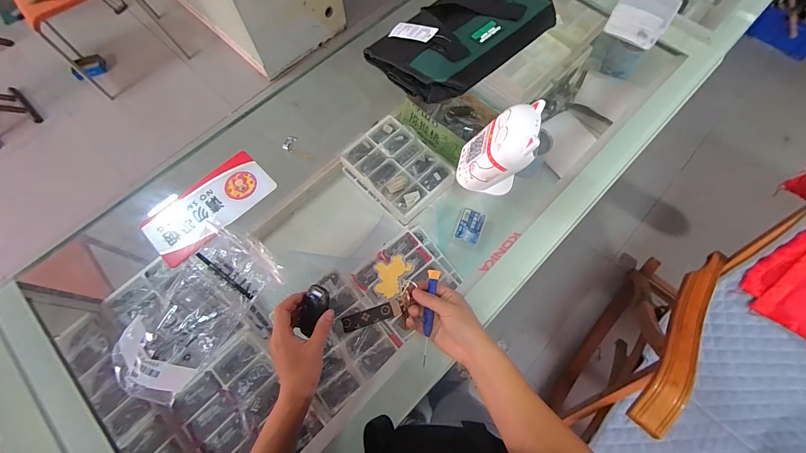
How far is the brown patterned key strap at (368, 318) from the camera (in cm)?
48.0
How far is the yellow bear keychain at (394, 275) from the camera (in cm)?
50.6
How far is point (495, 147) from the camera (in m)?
0.471
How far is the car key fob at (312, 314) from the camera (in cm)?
45.6
